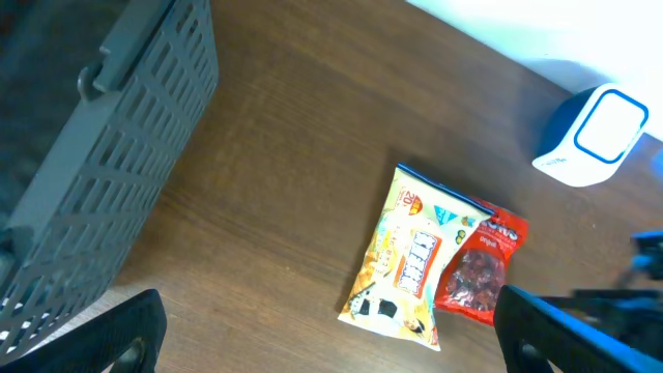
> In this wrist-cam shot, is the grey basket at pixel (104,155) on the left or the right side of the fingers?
Confirmed: left.
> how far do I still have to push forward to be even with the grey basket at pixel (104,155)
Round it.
Roughly 6 in ahead of the tips.
